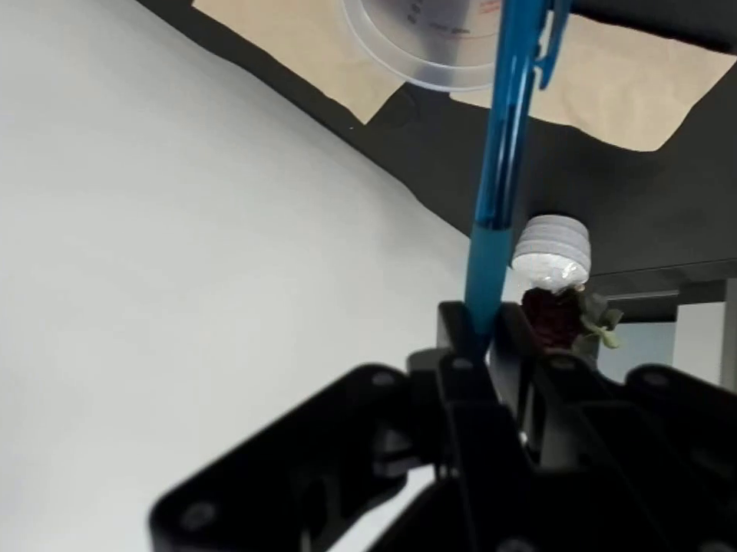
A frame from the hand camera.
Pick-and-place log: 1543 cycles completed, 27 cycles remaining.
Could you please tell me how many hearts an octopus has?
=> Three hearts
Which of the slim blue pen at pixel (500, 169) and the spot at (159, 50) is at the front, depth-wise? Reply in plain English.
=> I'd say the slim blue pen at pixel (500, 169).
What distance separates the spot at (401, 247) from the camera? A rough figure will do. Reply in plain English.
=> The camera is 72 centimetres from the spot at (401, 247).
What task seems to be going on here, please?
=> Picking up or moving a blue pen
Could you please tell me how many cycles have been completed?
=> 1543 cycles have been completed.
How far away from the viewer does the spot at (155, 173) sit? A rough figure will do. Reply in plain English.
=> That's 53 centimetres.
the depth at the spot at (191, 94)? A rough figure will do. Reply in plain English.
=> Close to 55 centimetres.
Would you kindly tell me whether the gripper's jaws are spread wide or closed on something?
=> Closed on something
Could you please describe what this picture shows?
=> A black gripper holds a blue pen near a dark surface with a clear plastic cup, pieces of tan paper and a small white pot with a dark red flower, beside a plain white area.
